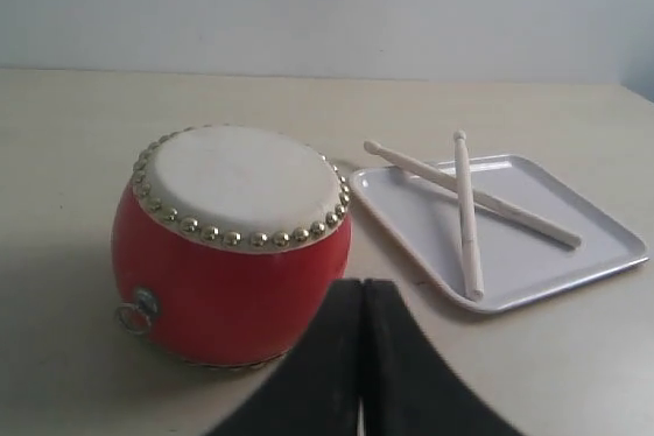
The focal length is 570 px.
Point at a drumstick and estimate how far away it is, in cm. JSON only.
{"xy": [505, 209], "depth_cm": 55.9}
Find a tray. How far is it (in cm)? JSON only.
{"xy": [528, 267], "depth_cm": 50.0}
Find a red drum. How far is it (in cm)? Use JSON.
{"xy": [232, 224], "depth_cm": 28.7}
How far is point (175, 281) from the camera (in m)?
0.29
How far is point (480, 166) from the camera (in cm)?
64.9
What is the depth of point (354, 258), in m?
0.46
